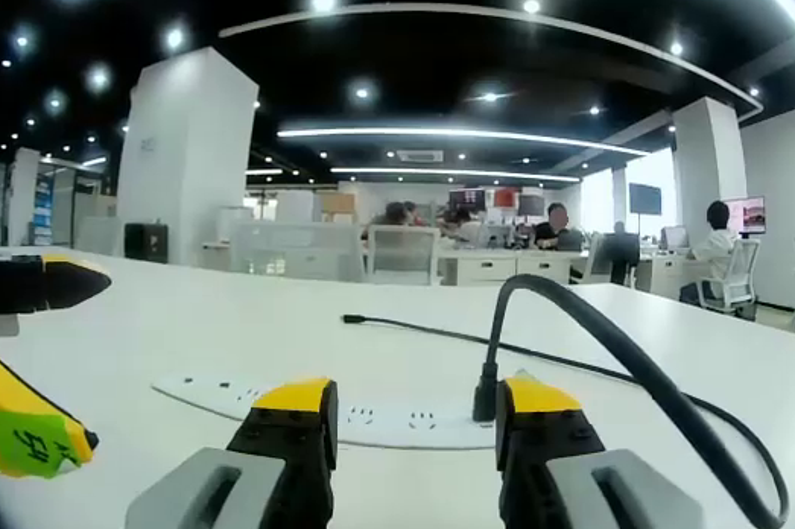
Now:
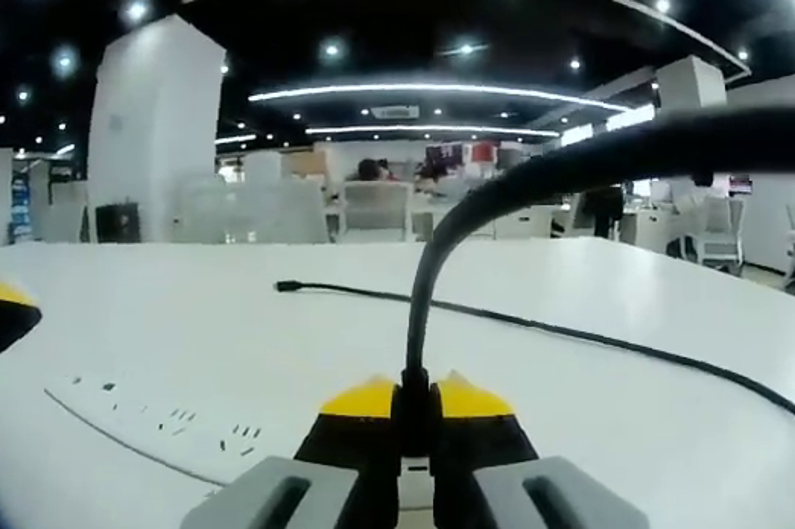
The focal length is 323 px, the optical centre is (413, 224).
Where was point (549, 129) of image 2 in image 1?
[569, 175]
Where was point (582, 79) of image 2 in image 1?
[602, 125]
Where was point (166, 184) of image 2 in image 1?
[196, 210]
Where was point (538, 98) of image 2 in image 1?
[559, 144]
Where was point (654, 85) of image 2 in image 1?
[671, 128]
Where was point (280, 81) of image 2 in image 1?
[309, 119]
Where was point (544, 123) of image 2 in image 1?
[565, 169]
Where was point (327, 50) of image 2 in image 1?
[357, 93]
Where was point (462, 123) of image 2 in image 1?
[485, 168]
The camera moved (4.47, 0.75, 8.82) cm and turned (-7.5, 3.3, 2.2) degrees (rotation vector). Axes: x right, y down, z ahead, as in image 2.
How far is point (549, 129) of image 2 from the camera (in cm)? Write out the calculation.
In image 1: (569, 175)
Lens distortion: too large to triangulate
Estimated depth ≈ 534.5 cm
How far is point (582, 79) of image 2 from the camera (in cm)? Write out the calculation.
In image 1: (602, 125)
Lens distortion: too large to triangulate
Estimated depth ≈ 429.5 cm
